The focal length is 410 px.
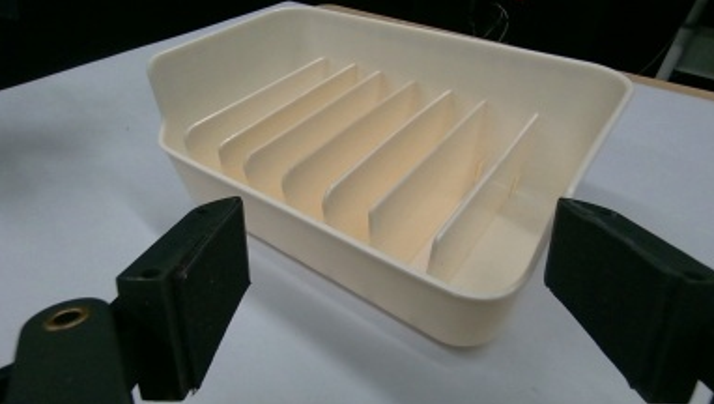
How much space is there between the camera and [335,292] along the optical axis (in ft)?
0.704

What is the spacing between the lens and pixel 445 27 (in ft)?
5.020

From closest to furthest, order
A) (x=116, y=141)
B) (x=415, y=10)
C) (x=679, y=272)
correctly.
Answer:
(x=679, y=272) → (x=116, y=141) → (x=415, y=10)

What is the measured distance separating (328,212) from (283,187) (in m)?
0.028

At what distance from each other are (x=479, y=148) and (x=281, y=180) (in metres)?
0.129

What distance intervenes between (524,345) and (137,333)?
0.174m

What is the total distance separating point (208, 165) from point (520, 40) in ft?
6.341

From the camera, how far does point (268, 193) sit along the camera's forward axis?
21.5 centimetres

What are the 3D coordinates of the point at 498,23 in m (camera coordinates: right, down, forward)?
(0.625, -0.790, 1.789)

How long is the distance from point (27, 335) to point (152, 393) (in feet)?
0.069

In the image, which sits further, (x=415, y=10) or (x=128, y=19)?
(x=415, y=10)

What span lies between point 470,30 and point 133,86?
1.625m

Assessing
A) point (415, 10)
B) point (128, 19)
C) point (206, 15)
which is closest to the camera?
point (128, 19)

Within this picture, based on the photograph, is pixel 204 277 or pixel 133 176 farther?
pixel 133 176

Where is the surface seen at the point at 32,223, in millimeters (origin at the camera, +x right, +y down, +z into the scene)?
(-209, 14, 262)

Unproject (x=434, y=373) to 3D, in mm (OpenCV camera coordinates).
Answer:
(35, 77, 180)

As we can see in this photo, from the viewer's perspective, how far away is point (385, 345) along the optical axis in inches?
7.54

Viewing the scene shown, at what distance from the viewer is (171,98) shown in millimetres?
242

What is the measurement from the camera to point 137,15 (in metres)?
1.068

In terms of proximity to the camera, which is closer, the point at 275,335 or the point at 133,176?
the point at 275,335

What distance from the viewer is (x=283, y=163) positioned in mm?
218

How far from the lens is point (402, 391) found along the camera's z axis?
0.175 m

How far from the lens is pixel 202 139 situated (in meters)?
0.225
